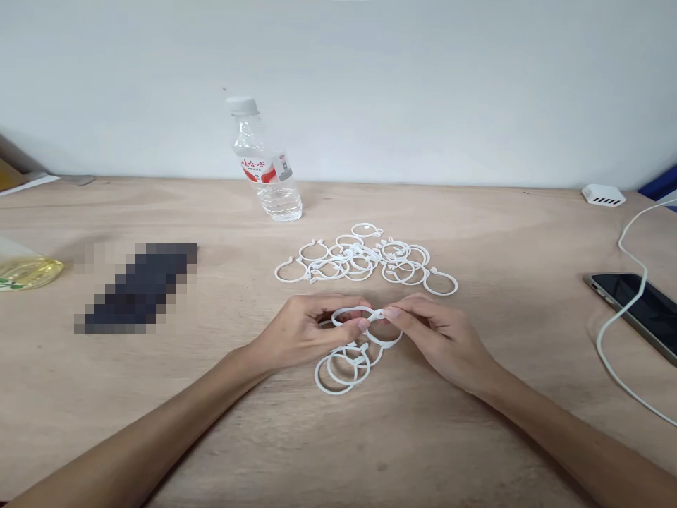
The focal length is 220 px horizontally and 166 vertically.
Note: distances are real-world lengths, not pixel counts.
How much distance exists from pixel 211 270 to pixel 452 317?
1.082 feet

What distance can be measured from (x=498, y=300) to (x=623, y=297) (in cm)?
20.2

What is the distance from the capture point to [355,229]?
391mm

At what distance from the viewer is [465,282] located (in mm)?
297

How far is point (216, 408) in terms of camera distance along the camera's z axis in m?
0.18

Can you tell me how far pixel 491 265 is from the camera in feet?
1.04

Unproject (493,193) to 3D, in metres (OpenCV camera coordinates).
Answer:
(0.353, -0.182, 0.471)

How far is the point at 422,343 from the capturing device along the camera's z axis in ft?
0.60

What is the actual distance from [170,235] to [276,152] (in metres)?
0.26

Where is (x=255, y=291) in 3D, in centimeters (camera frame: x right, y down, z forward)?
(-11.1, 6.8, 30.6)

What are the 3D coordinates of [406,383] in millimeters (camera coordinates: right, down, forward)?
(69, 170, 215)

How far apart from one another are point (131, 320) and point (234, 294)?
14.8 cm

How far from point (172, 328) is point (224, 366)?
125mm

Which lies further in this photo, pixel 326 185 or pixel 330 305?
pixel 326 185

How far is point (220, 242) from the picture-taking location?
0.39 m

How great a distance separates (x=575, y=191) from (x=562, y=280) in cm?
39.7

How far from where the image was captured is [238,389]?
190 millimetres

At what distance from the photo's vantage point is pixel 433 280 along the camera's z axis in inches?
11.84

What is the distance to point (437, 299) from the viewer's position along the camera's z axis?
0.930 feet
